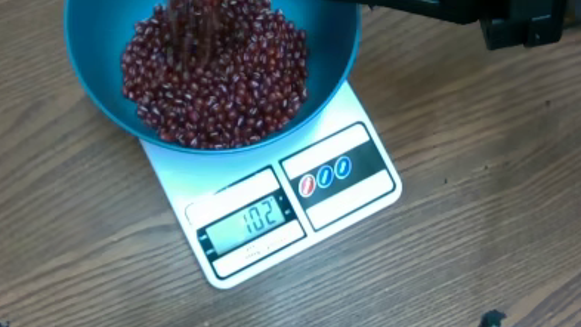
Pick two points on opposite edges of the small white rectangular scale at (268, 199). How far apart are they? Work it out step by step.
Physical size ≈ 15.3 cm
Edge pixels: (177, 219), (370, 123)
Size in the image = sqrt((370 - 177)^2 + (219 - 123)^2) = 216 px
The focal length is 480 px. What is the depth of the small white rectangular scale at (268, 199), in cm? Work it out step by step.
Depth = focal length * physical size / size in the image = 480 * 15.3 / 216 = 34.0 cm
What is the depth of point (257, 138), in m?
0.31
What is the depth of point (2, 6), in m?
0.39
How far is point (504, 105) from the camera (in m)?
0.37
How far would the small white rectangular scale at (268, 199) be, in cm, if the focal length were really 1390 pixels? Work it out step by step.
Depth = focal length * physical size / size in the image = 1390 * 15.3 / 216 = 98.5 cm
